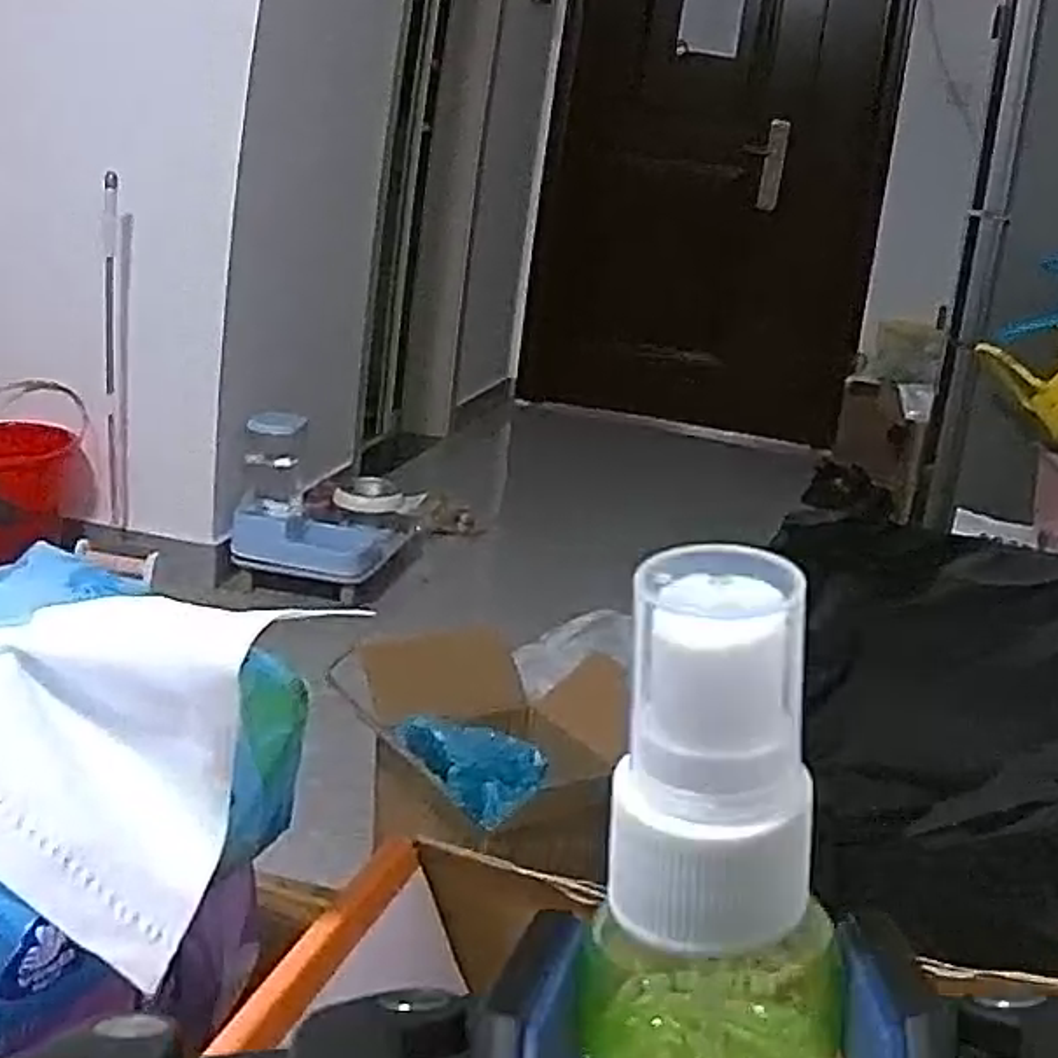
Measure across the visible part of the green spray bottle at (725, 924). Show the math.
Actual size ≈ 2.5 cm
Endpoints: (591, 924), (829, 924)
Size in pixels = 829 − 591 = 238 px
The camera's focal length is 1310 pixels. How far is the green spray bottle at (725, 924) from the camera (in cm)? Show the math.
Depth = focal length × actual size / size in pixels = 1310 × 2.5 / 238 = 13.8 cm
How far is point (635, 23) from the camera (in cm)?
411.2
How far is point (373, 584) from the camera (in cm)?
267.8
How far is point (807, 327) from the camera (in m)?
4.400
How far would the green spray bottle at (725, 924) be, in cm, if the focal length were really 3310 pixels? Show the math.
Depth = focal length × actual size / size in pixels = 3310 × 2.5 / 238 = 34.8 cm
